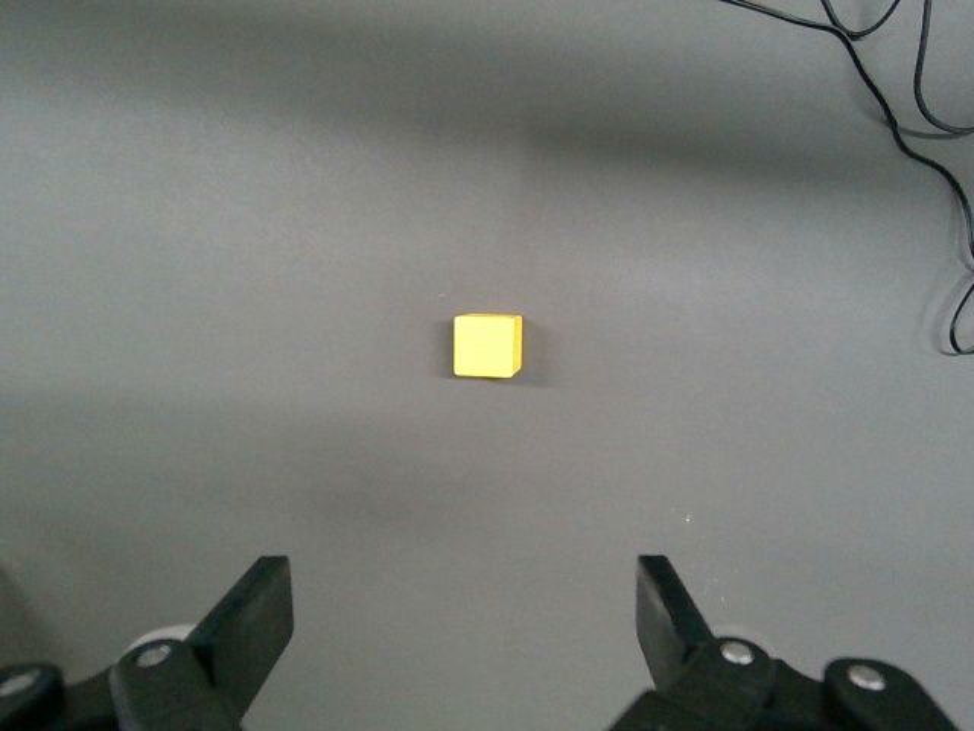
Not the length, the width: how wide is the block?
About 5.6 cm.
